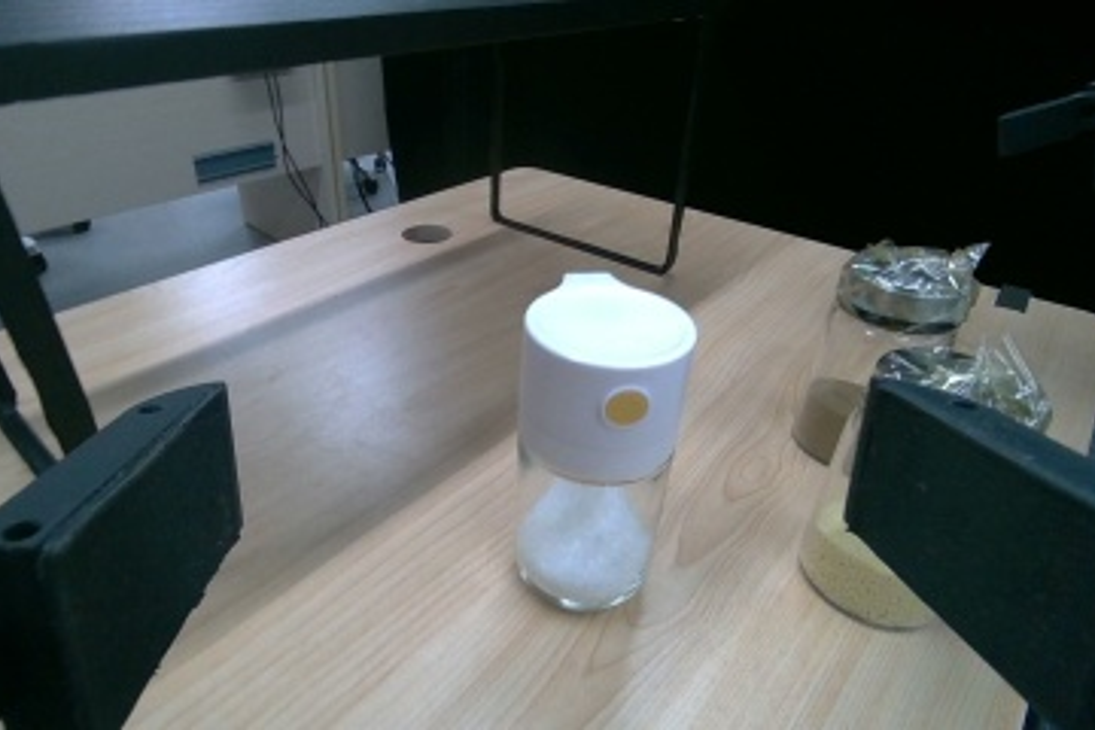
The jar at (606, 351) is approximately 6 centimeters in width.
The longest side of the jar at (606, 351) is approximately 15 centimeters.
